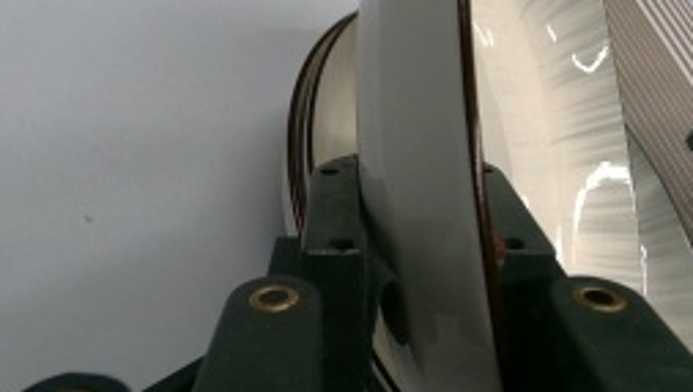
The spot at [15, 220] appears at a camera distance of 5 in.
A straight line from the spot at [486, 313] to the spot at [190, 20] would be 6 in long.
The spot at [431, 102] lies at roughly 3 in from the camera.
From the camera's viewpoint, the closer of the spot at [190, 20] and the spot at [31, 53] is the spot at [31, 53].
